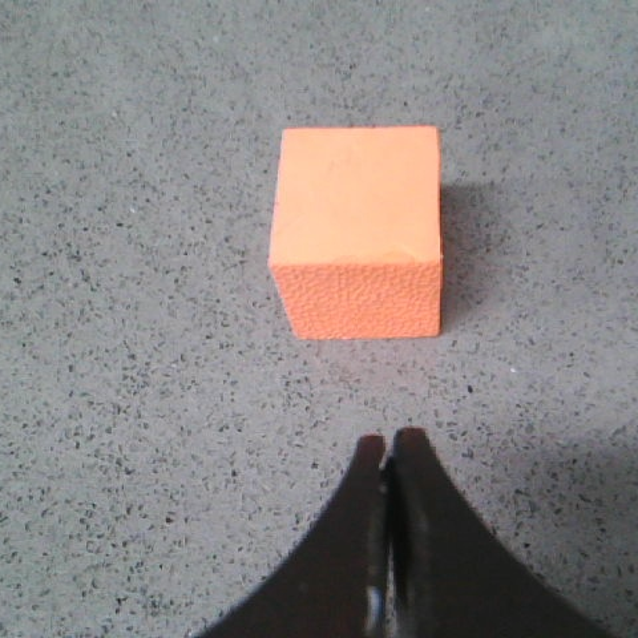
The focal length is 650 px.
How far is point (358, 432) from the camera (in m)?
0.257
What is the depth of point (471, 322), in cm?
27.8
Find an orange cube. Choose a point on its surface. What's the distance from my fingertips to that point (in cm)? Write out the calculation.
Where the fingertips would meet: at (405, 483), depth: about 11.7 cm
Orange cube: at (356, 269), depth: about 22.8 cm
Forward = object depth - fingertip depth = 22.8 - 11.7 = 11.1 cm
Right of the fingertips: about -1.4 cm
Down from the fingertips: about -4.4 cm
Total distance = sqrt(forward^2 + right^2 + down^2) = sqrt(11.1^2 + (-1.4)^2 + (-4.4)^2) = 12.0 cm
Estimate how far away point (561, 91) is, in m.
0.339
